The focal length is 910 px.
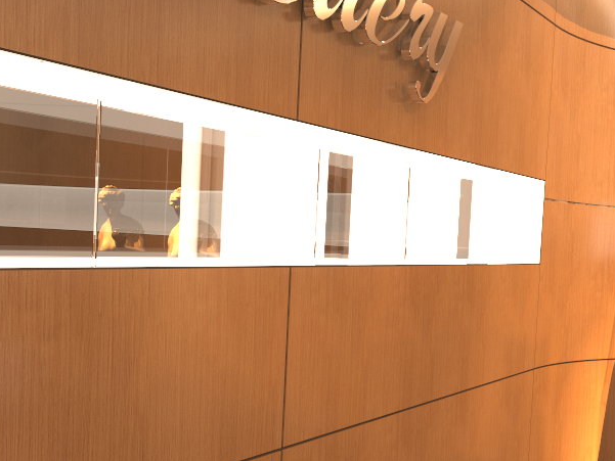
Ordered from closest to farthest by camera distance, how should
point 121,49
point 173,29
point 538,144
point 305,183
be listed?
1. point 121,49
2. point 173,29
3. point 305,183
4. point 538,144

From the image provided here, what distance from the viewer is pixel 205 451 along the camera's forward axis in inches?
88.8

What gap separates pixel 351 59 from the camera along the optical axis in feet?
9.08

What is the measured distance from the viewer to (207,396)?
2255 mm

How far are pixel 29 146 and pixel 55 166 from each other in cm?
7

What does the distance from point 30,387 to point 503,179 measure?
8.37 ft

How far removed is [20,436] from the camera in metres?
1.79

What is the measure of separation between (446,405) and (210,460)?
1.44 m

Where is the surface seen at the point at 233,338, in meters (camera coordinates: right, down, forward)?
(-0.19, 0.28, 2.34)

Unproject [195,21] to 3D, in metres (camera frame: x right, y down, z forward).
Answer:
(-0.26, -0.48, 2.17)

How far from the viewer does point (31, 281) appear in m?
1.80

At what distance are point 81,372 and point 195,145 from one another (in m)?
0.61

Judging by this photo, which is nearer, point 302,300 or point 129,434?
point 129,434

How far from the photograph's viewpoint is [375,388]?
9.77 ft

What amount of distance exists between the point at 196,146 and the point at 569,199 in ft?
9.36

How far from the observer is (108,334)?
197 centimetres

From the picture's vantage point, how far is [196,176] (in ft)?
7.23

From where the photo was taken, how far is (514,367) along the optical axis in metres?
4.09

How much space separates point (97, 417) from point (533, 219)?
277 cm

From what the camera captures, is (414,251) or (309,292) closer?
(309,292)

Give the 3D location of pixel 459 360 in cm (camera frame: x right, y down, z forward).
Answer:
(61, 52, 356)

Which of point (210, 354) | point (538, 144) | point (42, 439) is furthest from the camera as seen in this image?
point (538, 144)
